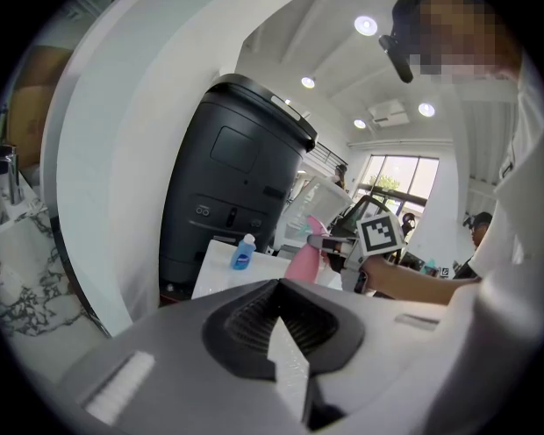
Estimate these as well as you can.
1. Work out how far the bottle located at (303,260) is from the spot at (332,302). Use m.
~0.251 meters
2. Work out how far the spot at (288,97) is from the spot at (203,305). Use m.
~6.478 meters
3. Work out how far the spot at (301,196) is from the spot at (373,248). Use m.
~0.610 meters
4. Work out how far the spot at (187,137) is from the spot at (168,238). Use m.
~0.378 meters
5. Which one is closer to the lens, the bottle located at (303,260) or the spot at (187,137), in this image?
The bottle located at (303,260)
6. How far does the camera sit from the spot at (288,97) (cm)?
~422.6 centimeters
